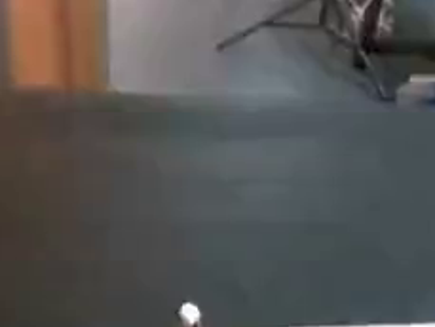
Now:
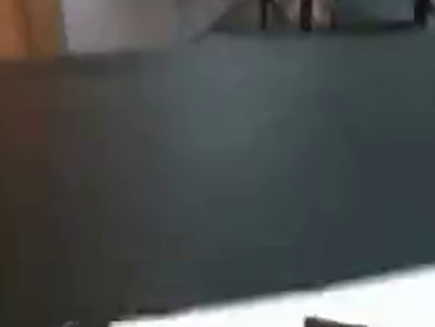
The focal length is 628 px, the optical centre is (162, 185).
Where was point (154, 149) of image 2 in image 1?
[247, 303]
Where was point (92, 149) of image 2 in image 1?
[145, 288]
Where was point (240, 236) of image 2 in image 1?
out of view
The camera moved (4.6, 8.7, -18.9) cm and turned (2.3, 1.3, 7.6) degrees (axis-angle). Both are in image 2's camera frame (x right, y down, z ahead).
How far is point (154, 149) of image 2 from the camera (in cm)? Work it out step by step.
Match in image 1: (247, 303)
Lens distortion: small
With the camera's turn undone = (247, 303) rotated by (-2.3, -1.3, -7.6) degrees = (250, 317)
Shift in y = 317 - 149 = 168 px
Pixels from centre = 317 - 185 = 132 px
Depth = (focal length * move down - pixels from centre * move ahead) / shift = (628 * 8.7 - 132 * (-18.9)) / 168 = (5463.6 - (-2494.8)) / 168 = 7958.4 / 168 = 47.4 cm
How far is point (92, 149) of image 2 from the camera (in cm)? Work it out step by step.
Match in image 1: (145, 288)
Lens distortion: small
With the camera's turn undone = (145, 288) rotated by (-2.3, -1.3, -7.6) degrees = (146, 316)
Shift in y = 316 - 149 = 167 px
Pixels from centre = 316 - 185 = 131 px
Depth = (focal length * move down - pixels from centre * move ahead) / shift = (628 * 8.7 - 131 * (-18.9)) / 167 = (5463.6 - (-2475.9)) / 167 = 7939.5 / 167 = 47.5 cm
